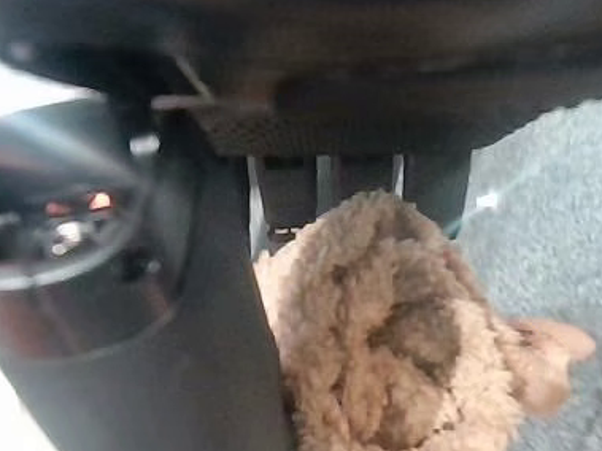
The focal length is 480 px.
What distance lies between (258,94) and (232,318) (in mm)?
33

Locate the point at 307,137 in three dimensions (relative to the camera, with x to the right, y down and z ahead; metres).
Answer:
(0.001, -0.013, 0.072)

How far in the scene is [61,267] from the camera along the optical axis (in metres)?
0.055

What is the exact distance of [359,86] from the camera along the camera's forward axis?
5.8 centimetres

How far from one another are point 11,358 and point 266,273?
42 millimetres

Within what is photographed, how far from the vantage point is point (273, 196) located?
129 millimetres

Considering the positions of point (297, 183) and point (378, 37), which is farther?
point (297, 183)

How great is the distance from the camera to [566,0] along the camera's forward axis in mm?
48

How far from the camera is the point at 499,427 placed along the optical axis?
0.077 m

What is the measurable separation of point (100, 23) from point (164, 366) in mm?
42

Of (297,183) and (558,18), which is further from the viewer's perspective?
(297,183)

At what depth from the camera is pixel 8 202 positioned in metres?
0.061

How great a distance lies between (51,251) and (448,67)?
0.165ft

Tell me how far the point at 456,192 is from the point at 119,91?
0.268 ft

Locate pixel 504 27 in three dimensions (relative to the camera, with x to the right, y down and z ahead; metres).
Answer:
(0.021, -0.020, 0.051)

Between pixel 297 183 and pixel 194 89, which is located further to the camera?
pixel 297 183

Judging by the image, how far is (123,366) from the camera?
64mm

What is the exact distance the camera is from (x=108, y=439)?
70 millimetres

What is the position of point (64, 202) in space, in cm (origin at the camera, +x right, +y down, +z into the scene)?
(-2.9, -0.3, 6.0)

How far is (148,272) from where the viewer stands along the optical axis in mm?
59
